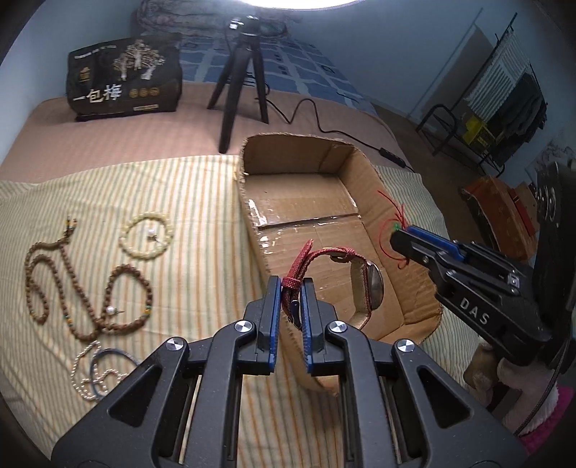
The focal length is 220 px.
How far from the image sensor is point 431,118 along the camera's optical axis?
1.676 m

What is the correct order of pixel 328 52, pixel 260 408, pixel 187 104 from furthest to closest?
pixel 328 52 > pixel 187 104 > pixel 260 408

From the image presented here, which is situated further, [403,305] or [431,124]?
[431,124]

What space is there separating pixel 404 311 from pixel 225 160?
30.3 cm

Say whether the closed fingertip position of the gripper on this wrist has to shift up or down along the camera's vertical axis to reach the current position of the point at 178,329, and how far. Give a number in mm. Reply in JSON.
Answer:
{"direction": "down", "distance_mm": 56}

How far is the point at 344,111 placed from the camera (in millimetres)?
497

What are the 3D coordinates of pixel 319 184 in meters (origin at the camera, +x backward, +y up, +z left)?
(-0.302, 0.059, -0.043)

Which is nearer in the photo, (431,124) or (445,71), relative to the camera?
(445,71)

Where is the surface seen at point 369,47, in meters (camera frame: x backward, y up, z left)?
(-1.133, 1.307, -0.590)

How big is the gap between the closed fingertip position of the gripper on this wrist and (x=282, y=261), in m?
0.097

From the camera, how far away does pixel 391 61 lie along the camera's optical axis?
1.218 m

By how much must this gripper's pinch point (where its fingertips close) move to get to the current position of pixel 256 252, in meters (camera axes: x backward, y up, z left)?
(-0.072, 0.012, 0.030)

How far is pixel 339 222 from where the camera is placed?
0.279 meters

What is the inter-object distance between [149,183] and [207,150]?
3.90 inches

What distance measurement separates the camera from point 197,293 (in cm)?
18.8

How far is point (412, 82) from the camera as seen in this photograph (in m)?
1.372

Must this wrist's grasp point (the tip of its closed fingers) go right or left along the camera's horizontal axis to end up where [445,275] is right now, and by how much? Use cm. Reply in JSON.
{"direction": "right", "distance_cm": 9.0}

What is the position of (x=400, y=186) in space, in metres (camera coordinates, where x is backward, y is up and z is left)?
(-0.378, 0.078, -0.211)

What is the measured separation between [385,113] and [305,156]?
1.708m

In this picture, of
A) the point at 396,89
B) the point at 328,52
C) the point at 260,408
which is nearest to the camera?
the point at 260,408

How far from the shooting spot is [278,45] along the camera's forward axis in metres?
0.795

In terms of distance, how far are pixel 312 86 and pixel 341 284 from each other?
581 millimetres

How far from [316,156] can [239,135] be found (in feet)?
0.442

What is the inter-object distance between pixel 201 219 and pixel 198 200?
0.026 meters

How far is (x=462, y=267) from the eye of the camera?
0.102 metres

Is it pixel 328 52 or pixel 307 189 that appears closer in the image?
pixel 307 189

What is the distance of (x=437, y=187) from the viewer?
3.811ft
